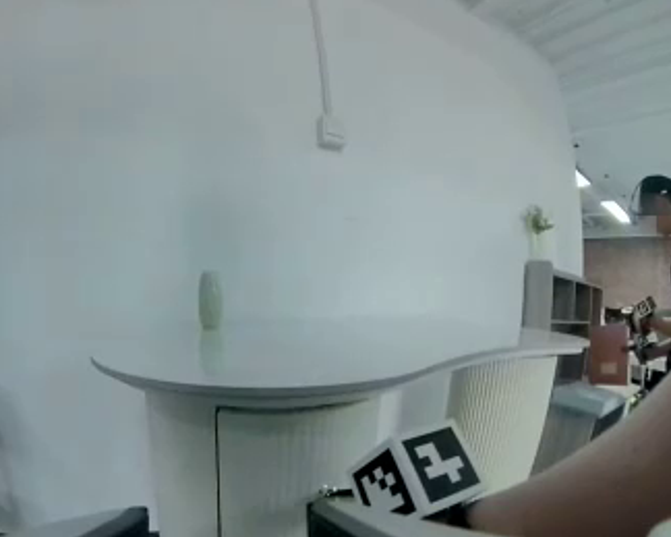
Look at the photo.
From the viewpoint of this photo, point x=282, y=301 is 897 millimeters away.
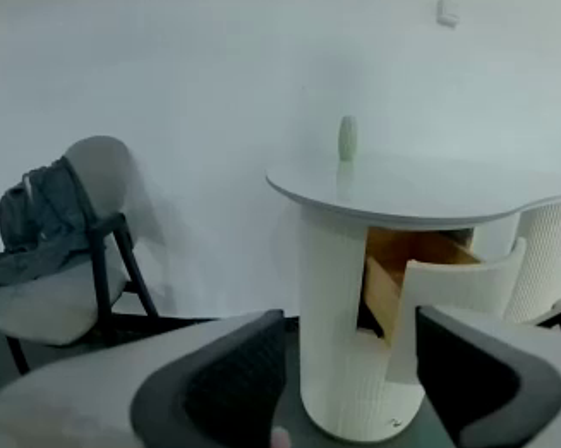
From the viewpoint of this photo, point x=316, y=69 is 728 millimeters away.
